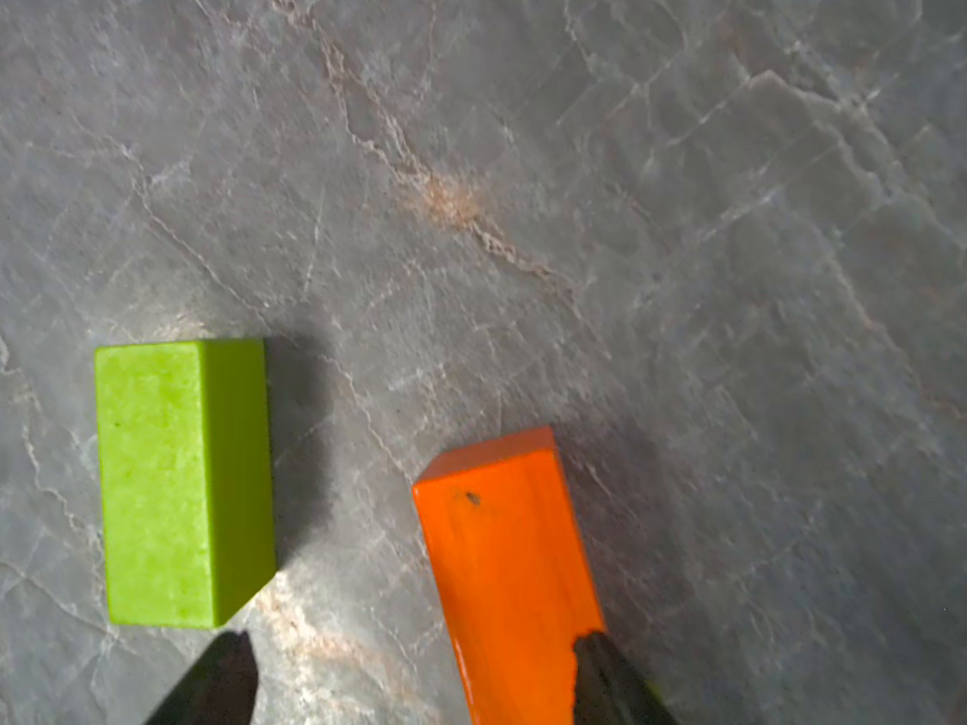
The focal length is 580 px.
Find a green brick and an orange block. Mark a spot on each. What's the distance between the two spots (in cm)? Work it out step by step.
Green brick: pixel (184, 393), depth ~ 12.8 cm
Orange block: pixel (494, 504), depth ~ 11.5 cm
Offset across the image ~ 6.9 cm
Depth offset = 12.8 - 11.5 = 1.3 cm
Total distance = sqrt(offset across the image**2 + depth offset**2) = sqrt(6.9**2 + 1.3**2) = 7.0 cm
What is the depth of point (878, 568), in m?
0.13
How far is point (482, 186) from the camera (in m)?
0.14
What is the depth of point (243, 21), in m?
0.16
